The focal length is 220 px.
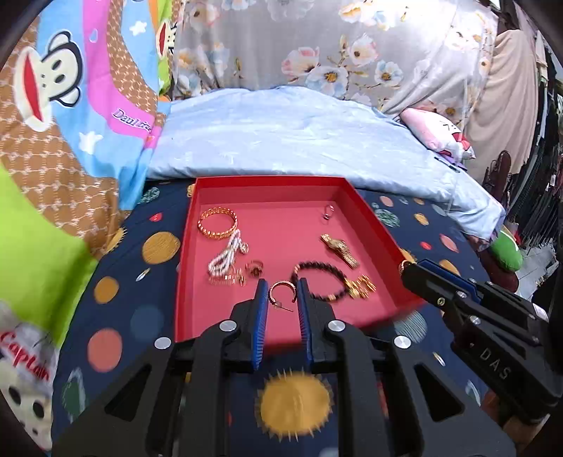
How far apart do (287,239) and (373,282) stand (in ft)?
0.42

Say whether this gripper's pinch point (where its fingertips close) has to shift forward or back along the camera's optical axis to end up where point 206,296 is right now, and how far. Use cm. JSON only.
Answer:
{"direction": "forward", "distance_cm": 8.3}

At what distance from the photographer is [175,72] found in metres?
0.71

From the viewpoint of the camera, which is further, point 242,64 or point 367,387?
point 242,64

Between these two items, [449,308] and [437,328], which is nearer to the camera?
[449,308]

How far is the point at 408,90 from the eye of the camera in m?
0.86

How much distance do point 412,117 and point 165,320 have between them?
4.217 feet

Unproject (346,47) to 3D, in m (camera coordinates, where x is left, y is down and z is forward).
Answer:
(-0.315, -0.886, 0.747)

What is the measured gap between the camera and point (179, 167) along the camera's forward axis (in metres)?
0.35

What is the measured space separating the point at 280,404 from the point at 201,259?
182mm

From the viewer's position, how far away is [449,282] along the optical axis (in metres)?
0.10

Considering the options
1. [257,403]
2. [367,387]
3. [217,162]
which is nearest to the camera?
[367,387]

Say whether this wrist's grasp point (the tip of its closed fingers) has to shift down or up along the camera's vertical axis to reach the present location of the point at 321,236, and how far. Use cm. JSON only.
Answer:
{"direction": "up", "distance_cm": 2.4}

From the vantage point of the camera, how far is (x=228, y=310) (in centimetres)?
20.6

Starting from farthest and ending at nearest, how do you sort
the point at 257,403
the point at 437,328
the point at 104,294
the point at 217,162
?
the point at 217,162 → the point at 437,328 → the point at 104,294 → the point at 257,403

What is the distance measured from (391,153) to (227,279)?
611mm

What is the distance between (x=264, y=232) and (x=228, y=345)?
0.23 metres

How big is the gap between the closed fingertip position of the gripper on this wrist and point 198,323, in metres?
0.12

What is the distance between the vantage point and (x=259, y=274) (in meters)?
0.24

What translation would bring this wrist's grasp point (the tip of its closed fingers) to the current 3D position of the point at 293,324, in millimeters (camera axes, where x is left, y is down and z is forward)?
(-12, 62, 74)

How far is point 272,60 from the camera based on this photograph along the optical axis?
0.82 metres

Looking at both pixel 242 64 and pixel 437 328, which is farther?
pixel 242 64

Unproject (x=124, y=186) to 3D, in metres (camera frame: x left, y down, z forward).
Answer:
(0.263, -0.070, 0.287)

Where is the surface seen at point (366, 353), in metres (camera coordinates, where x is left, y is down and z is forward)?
(-0.029, 0.043, 0.061)

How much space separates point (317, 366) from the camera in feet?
0.21

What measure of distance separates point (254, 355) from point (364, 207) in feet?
0.91

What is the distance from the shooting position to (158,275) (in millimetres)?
221
